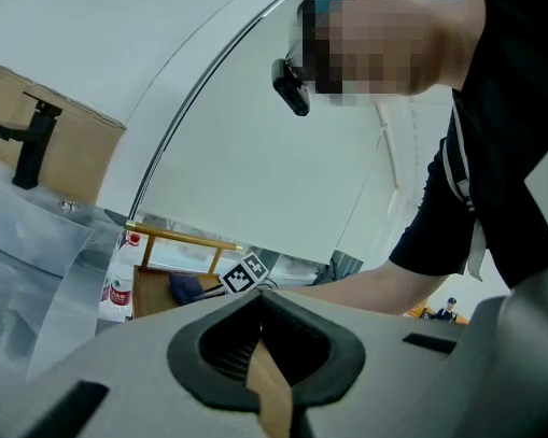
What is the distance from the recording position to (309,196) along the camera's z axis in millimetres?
1134

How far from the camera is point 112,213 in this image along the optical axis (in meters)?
0.27

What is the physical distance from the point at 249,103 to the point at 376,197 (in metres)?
2.25

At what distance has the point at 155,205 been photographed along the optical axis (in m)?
0.55

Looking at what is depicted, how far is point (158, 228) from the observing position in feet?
1.29

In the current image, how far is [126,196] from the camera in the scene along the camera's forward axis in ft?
1.48

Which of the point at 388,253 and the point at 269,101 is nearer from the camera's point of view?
the point at 269,101

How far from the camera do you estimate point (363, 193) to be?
1.80m

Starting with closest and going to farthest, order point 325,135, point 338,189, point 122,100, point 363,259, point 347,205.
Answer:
point 122,100 < point 325,135 < point 338,189 < point 347,205 < point 363,259

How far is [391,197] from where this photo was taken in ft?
9.52

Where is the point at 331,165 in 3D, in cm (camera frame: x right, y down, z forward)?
(44.8, -41.3, 120.0)

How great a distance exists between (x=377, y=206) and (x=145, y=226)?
9.234ft

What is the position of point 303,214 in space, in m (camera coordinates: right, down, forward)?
(0.207, -0.030, 1.152)

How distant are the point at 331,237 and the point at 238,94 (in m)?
1.41

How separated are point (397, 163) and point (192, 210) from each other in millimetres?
3147

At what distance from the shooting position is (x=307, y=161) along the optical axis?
1.01m

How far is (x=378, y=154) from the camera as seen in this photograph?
1.84m

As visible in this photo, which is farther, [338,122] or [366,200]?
[366,200]

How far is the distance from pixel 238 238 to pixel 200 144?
50.3 cm

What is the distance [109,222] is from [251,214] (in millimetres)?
658

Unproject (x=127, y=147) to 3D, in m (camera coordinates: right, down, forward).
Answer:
(-0.463, -0.225, 0.370)

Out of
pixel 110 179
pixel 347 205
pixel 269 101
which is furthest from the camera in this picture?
pixel 347 205

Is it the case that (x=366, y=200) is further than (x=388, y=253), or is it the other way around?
(x=388, y=253)
